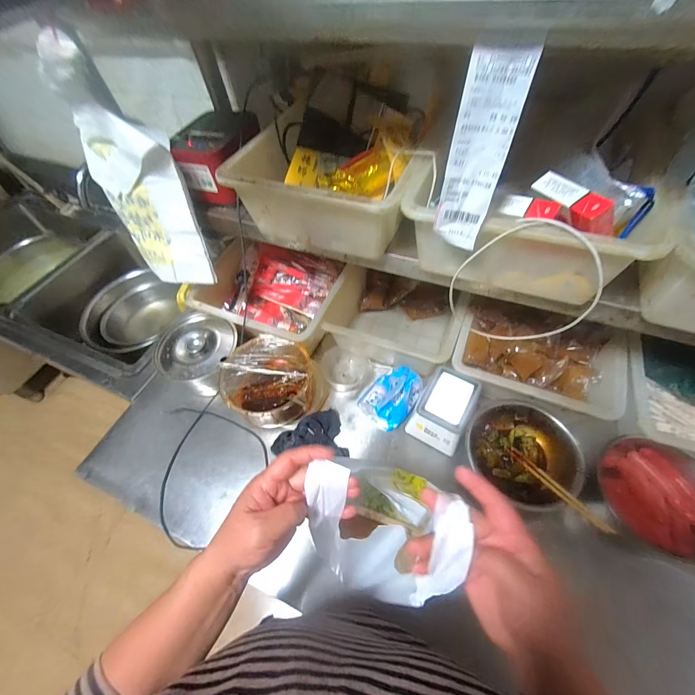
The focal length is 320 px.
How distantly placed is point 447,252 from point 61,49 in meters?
0.562

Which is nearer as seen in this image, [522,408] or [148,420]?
[522,408]

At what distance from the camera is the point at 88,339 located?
1104 mm

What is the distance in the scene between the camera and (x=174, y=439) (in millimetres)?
686

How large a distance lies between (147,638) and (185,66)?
108.8 centimetres

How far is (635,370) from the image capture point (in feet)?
1.922

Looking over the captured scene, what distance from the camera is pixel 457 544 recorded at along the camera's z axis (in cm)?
27.2

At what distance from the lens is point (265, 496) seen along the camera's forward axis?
29.3 cm

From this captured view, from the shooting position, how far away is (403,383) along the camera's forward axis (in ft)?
2.159

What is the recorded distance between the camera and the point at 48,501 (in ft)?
5.236

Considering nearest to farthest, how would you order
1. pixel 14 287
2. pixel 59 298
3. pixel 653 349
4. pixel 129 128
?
pixel 129 128 < pixel 653 349 < pixel 59 298 < pixel 14 287

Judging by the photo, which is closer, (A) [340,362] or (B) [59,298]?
(A) [340,362]

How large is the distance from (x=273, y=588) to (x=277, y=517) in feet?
2.065

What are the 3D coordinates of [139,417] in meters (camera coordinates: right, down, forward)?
(-0.460, 0.154, 0.720)

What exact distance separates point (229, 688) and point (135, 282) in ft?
4.267

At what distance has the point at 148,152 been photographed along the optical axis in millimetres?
504

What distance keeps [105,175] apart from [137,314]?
0.776m

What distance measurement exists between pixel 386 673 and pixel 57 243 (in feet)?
5.899

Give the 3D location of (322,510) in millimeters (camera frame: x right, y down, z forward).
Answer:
(-25, 162, 321)

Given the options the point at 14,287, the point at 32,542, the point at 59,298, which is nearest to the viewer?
the point at 59,298

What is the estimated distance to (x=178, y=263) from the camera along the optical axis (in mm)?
667

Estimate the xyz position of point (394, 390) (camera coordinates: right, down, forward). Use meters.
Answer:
(0.095, 0.085, 0.649)

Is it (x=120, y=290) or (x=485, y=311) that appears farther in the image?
(x=120, y=290)
